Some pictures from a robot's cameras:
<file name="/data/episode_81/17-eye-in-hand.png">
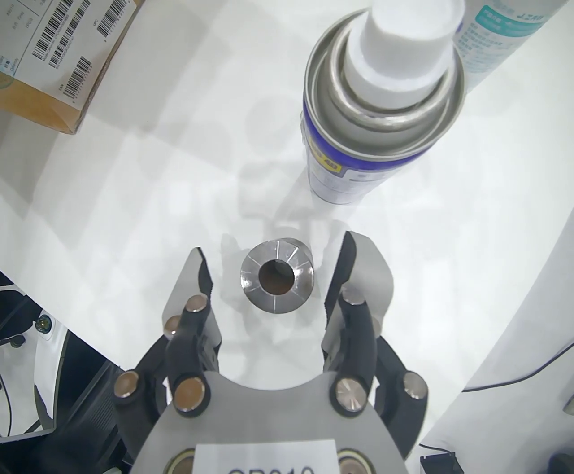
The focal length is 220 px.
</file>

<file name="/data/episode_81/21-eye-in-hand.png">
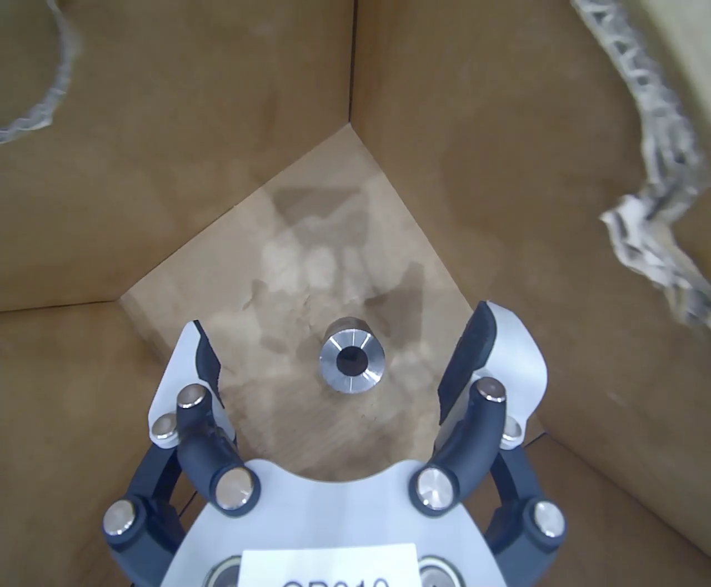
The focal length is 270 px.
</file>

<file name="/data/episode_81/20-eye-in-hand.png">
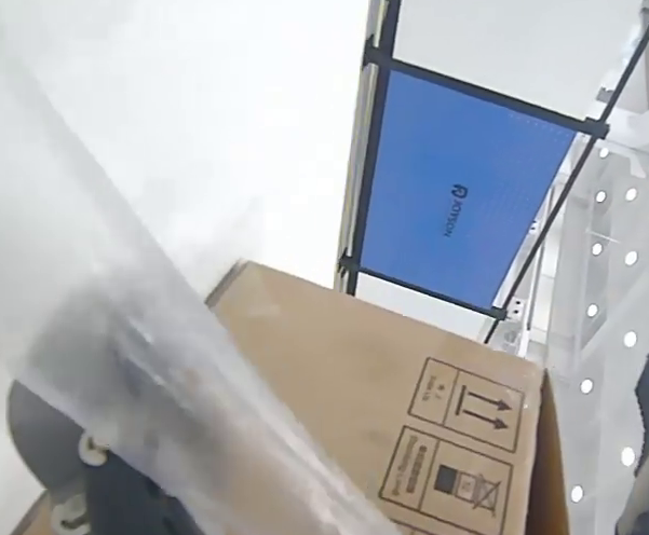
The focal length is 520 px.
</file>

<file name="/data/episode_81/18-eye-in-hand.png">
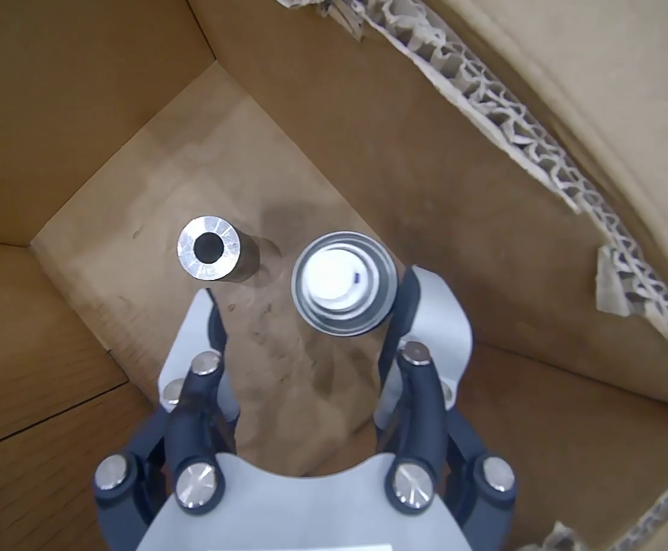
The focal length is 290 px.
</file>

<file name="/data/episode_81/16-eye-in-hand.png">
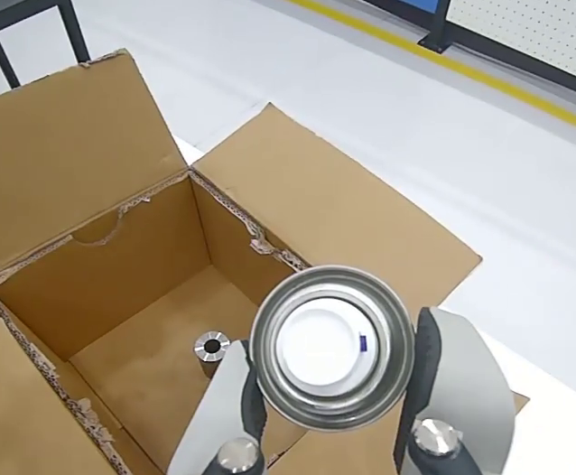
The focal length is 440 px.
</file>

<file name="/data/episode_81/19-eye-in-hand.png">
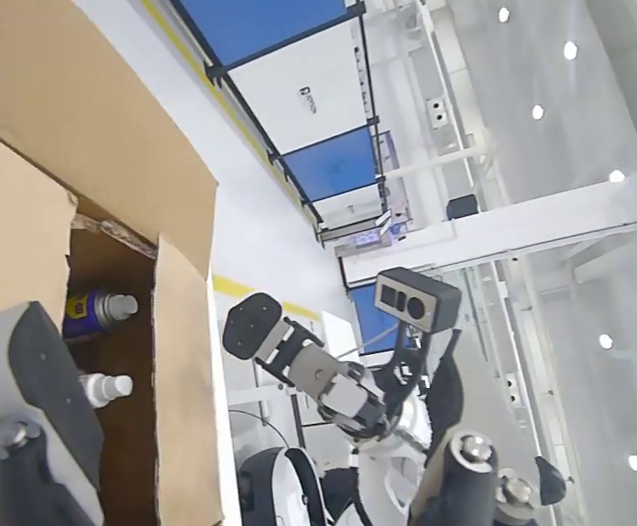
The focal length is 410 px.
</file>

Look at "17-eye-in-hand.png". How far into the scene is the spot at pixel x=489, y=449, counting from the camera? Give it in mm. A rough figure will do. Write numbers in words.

Six hundred fifty-four millimetres.

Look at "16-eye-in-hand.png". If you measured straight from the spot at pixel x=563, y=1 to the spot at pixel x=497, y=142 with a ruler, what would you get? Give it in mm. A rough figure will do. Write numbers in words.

Seven hundred twenty-one millimetres.

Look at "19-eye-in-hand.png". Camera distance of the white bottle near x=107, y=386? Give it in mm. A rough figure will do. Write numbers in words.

Two hundred seventy-three millimetres.

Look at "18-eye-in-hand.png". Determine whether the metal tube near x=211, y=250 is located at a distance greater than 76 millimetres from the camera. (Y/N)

Y.

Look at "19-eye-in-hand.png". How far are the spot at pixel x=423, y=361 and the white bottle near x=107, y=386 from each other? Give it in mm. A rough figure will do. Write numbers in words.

Two hundred fifty-two millimetres.

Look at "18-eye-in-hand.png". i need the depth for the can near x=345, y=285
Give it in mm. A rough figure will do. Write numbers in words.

One hundred two millimetres.

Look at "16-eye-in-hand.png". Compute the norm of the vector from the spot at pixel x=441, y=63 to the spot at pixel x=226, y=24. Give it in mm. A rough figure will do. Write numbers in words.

One thousand eighty-eight millimetres.

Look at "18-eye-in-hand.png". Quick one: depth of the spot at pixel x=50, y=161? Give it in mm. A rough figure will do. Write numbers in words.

One hundred eighty millimetres.

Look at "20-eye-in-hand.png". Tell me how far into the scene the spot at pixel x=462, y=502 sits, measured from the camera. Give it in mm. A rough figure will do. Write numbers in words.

One hundred ninety-six millimetres.

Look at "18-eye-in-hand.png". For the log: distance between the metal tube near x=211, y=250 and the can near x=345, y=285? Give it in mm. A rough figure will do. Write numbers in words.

One hundred nine millimetres.

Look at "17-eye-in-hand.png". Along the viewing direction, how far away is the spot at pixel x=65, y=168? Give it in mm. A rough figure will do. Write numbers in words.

One hundred eighty-seven millimetres.

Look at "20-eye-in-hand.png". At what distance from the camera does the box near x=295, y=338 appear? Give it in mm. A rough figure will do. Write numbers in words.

Two hundred fifty-one millimetres.

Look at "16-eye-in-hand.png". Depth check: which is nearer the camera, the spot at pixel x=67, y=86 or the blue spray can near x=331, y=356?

The blue spray can near x=331, y=356.

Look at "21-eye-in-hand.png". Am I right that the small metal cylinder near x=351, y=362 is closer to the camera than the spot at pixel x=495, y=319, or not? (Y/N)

N.

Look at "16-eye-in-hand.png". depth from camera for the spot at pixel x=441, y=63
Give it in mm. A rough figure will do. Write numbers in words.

Two thousand two hundred ninety-three millimetres.

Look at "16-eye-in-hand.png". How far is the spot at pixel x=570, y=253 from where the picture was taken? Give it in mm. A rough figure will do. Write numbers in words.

One thousand four hundred forty-two millimetres.

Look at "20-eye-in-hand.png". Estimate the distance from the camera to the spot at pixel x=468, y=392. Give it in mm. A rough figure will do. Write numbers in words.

Two hundred thirty-six millimetres.

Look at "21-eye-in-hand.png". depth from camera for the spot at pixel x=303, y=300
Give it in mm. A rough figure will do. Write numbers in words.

Two hundred one millimetres.

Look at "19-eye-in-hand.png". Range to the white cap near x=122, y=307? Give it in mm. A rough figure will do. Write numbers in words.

Three hundred thirty-six millimetres.

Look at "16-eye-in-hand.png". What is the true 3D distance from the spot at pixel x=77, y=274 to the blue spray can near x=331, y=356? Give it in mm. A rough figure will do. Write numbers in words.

Four hundred forty-two millimetres.

